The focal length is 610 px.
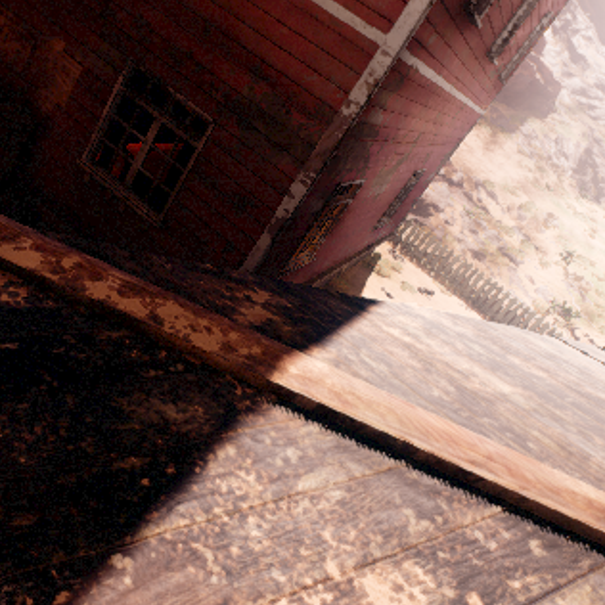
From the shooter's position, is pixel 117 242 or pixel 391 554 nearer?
pixel 391 554

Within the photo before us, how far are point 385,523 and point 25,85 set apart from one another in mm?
8085

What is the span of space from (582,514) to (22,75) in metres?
8.27

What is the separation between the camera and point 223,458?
165 centimetres

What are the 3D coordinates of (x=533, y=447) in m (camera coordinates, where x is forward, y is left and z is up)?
(2.49, -0.87, -0.56)

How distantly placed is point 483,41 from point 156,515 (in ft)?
33.6

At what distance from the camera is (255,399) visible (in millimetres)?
1883

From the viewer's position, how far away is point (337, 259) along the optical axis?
1283 centimetres

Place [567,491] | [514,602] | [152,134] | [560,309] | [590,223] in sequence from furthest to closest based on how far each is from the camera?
[590,223] → [560,309] → [152,134] → [567,491] → [514,602]

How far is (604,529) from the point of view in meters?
1.99

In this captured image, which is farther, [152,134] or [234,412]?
[152,134]

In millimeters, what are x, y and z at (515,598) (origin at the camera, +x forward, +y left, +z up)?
(1694, -550, -779)

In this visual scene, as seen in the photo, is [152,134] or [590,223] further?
[590,223]

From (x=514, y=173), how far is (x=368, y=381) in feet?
99.6

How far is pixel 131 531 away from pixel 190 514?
16 centimetres

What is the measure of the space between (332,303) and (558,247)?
25905 mm

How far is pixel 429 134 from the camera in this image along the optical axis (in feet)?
39.5

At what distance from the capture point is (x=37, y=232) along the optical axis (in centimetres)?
208

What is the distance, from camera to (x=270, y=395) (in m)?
1.93

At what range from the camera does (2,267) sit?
1.87 m

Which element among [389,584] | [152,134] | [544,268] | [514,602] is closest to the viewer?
[389,584]

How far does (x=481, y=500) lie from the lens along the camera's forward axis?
6.36 ft

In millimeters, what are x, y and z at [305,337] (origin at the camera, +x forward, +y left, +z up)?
(2494, 1, -144)
